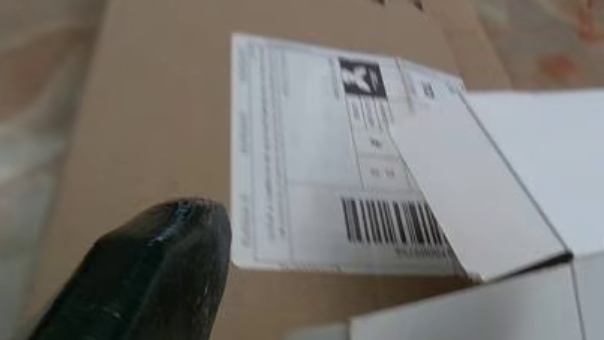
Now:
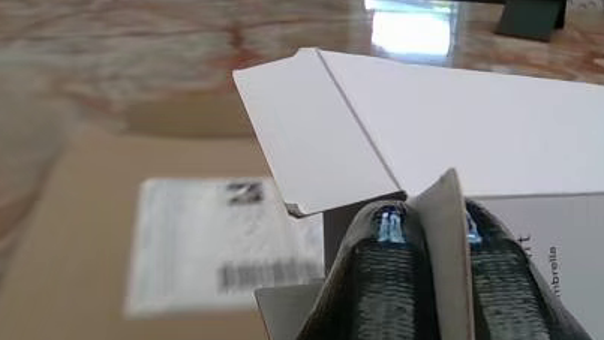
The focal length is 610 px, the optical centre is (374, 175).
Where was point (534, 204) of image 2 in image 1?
out of view
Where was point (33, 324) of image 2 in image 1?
hidden
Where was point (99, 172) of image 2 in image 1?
[165, 21]
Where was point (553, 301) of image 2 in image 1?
on the gripper
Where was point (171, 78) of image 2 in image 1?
out of view
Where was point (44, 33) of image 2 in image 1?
out of view
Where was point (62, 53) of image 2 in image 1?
out of view
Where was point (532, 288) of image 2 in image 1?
on the gripper
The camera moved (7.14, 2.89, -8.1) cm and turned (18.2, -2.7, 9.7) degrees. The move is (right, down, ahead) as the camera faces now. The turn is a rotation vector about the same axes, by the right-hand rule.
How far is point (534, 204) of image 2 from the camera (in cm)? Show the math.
Same point in image 1: out of view, so can't triangulate
Depth ≈ 13.1 cm
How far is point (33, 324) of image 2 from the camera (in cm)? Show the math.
Same point in image 1: hidden, so can't triangulate
Depth ≈ 20.0 cm
